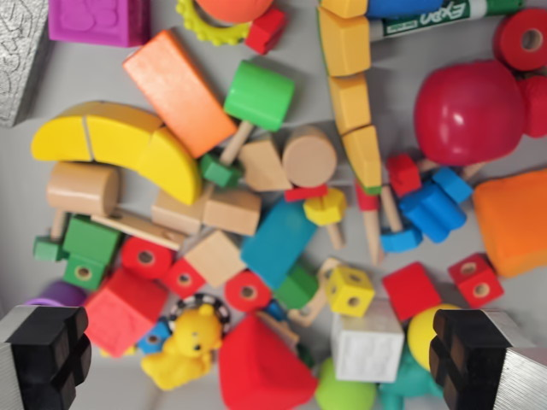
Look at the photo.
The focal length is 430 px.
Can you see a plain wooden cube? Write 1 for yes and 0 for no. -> 1
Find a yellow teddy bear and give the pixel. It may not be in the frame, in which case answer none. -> x=187, y=346
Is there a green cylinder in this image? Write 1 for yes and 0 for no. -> 1
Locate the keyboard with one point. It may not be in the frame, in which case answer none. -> none
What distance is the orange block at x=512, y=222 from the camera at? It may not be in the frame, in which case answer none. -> About 14.5 inches.
